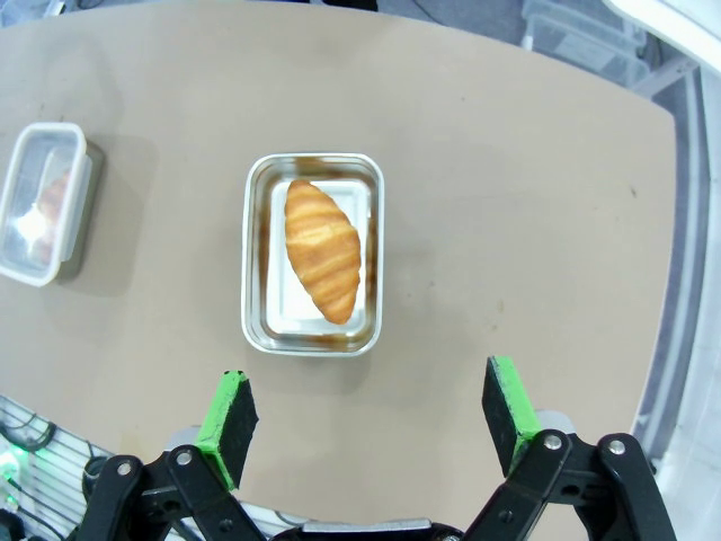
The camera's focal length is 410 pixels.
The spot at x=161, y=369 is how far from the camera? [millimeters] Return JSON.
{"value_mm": 418}

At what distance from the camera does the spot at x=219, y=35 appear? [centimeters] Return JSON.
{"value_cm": 42.0}

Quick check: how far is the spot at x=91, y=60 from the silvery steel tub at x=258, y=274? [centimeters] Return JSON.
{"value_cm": 41.0}

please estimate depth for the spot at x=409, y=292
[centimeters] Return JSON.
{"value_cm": 41.6}

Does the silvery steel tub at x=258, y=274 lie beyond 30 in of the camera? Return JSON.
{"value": false}

